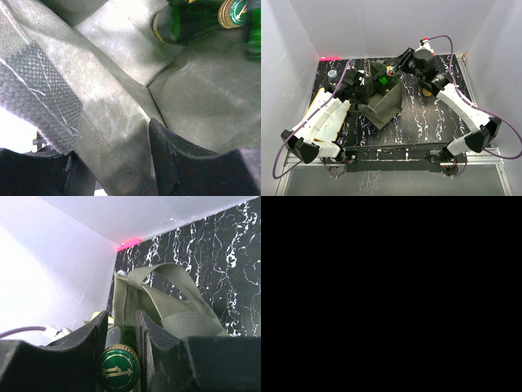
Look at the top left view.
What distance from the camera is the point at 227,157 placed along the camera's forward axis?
0.125ft

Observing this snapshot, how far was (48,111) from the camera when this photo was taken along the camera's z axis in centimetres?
8.0

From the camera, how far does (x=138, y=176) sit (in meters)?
0.112

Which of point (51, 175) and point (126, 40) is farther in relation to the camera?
point (126, 40)

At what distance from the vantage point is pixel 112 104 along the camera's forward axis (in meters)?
0.123

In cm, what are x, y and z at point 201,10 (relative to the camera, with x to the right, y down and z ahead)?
(8.8, -10.5, 18.7)

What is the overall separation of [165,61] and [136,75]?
7.0 cm

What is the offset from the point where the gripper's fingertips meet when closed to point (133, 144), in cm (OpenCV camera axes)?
(0.6, 1.6, -2.6)

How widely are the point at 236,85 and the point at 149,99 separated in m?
0.136

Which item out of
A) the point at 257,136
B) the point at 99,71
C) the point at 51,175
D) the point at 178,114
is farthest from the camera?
the point at 178,114

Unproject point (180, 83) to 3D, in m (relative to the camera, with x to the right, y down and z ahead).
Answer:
(0.088, -0.025, 0.267)

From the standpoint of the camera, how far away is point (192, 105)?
0.229 metres

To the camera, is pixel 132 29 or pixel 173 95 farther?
pixel 132 29

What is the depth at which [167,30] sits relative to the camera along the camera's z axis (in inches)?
10.31

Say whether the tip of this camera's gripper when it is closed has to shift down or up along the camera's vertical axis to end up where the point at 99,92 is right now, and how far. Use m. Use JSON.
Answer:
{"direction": "up", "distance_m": 0.023}

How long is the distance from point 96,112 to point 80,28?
244 mm

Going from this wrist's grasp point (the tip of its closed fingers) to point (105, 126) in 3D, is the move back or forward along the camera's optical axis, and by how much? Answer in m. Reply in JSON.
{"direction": "back", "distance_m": 0.039}

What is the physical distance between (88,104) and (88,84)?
0.015 meters

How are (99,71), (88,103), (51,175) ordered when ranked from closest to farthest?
(51,175) → (88,103) → (99,71)

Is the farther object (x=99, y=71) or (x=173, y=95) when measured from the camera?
(x=173, y=95)

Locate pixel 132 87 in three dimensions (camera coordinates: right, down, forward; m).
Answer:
(0.009, -0.020, 0.284)

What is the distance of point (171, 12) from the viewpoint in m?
0.242

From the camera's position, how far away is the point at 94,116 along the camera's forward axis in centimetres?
10.6

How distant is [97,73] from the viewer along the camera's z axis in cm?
12.5

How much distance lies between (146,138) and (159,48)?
24.7 centimetres

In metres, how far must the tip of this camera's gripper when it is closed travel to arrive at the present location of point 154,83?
0.195

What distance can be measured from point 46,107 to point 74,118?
1.7 centimetres
